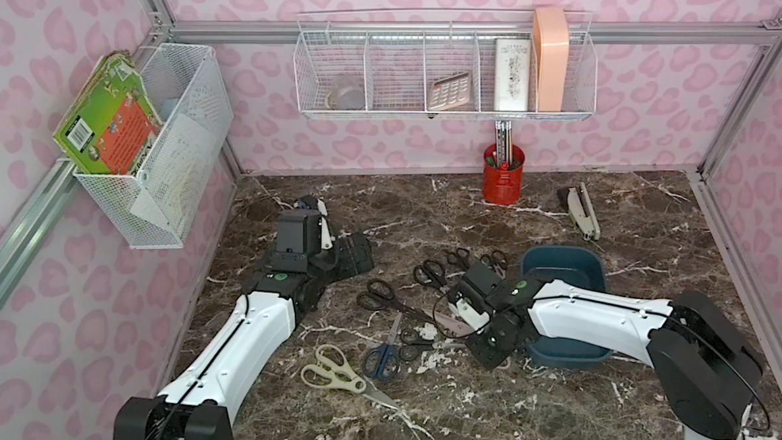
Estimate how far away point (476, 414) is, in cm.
86.2
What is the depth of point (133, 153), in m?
0.786
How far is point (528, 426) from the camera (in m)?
0.847
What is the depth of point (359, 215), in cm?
115.8
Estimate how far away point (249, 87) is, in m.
1.095
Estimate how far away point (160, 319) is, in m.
0.972
